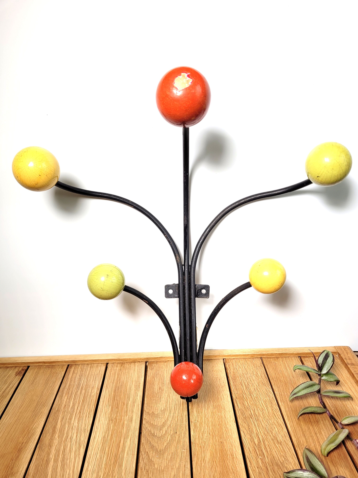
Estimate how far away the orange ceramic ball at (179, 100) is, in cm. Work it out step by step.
Edge pixels: (183, 66), (183, 126)
Real span ≈ 7.2 cm
Span in pixels = 126 - 66 = 60 px
Focal length ≈ 360 px
Distance = focal length × real span / span in pixels = 360 × 7.2 / 60 = 43.2 cm
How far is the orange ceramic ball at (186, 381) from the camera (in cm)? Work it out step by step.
Edge pixels: (186, 361), (186, 397)
Real span ≈ 4.9 cm
Span in pixels = 397 - 361 = 36 px
Distance = focal length × real span / span in pixels = 360 × 4.9 / 36 = 49.0 cm
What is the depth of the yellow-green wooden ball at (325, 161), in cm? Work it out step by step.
Edge pixels: (305, 163), (352, 163)
Real span ≈ 6.3 cm
Span in pixels = 352 - 305 = 47 px
Distance = focal length × real span / span in pixels = 360 × 6.3 / 47 = 48.3 cm
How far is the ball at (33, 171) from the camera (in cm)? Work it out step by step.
Edge pixels: (12, 168), (59, 168)
Real span ≈ 6.4 cm
Span in pixels = 59 - 12 = 47 px
Distance = focal length × real span / span in pixels = 360 × 6.4 / 47 = 49.0 cm
